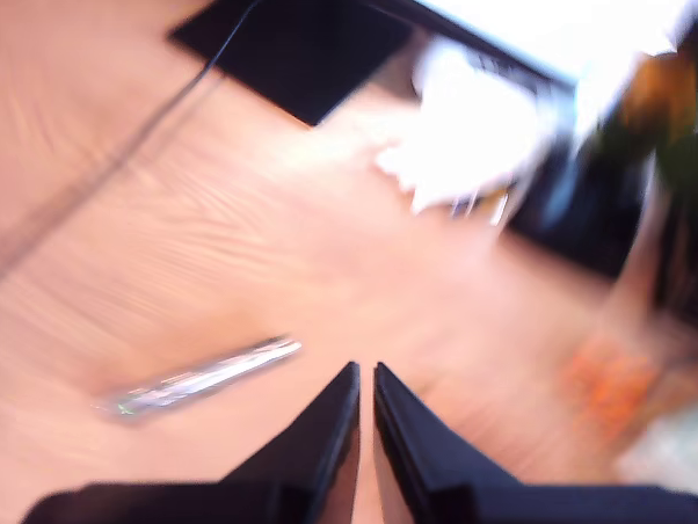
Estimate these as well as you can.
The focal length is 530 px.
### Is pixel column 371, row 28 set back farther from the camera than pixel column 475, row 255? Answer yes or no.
Yes.

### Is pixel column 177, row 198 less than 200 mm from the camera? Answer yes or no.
No.

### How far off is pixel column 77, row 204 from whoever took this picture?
Around 401 mm.

